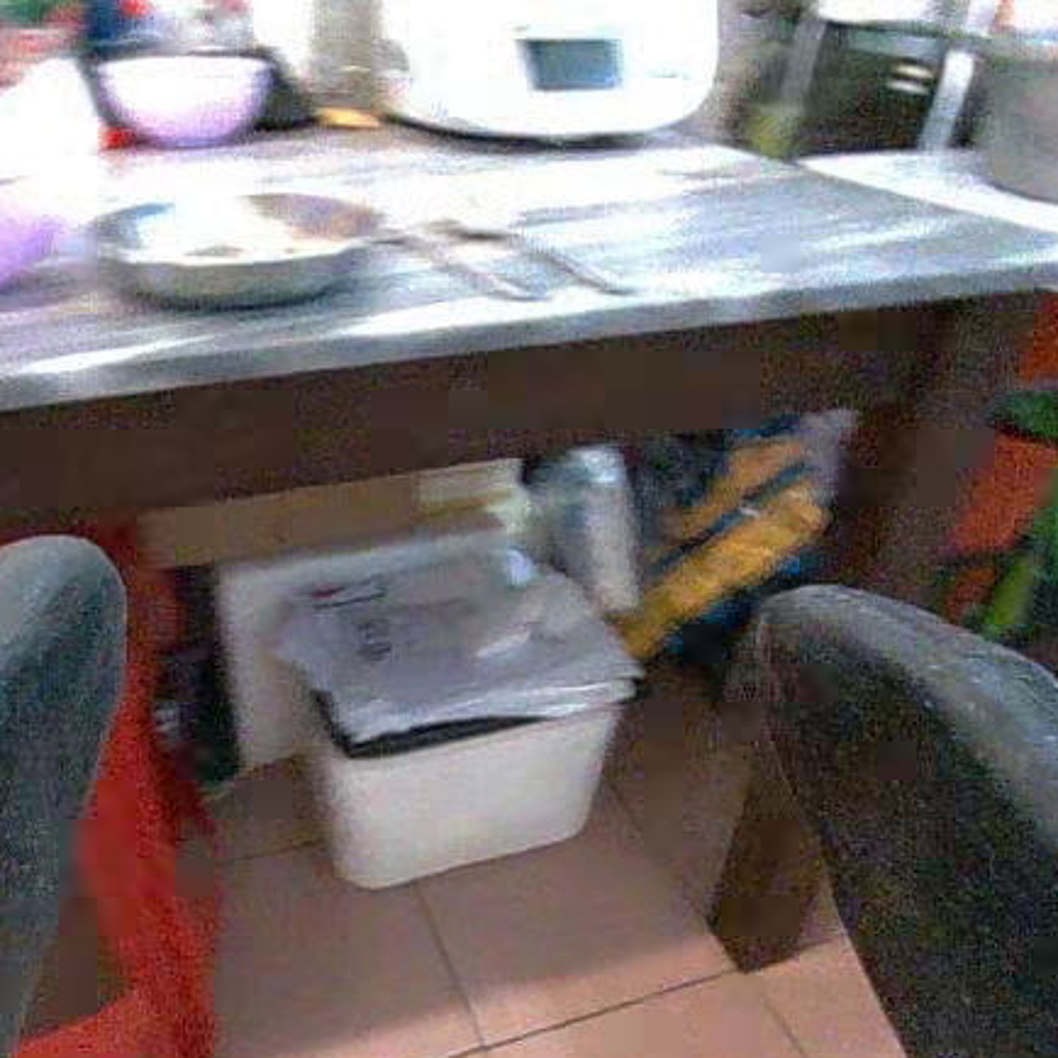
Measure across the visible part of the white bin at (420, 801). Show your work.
Real size: about 29.3 cm
Edge pixels: (320, 807), (593, 791)
Size in the image = sqrt((593 - 320)^2 + (807 - 791)^2) = 273 px
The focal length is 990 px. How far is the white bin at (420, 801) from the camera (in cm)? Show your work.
Distance = focal length * real size / size in the image = 990 * 29.3 / 273 = 106.3 cm
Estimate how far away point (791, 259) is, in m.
0.555
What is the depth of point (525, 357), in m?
0.495
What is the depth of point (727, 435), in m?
1.009
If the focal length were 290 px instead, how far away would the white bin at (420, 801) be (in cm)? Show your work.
Distance = focal length * real size / size in the image = 290 * 29.3 / 273 = 31.1 cm
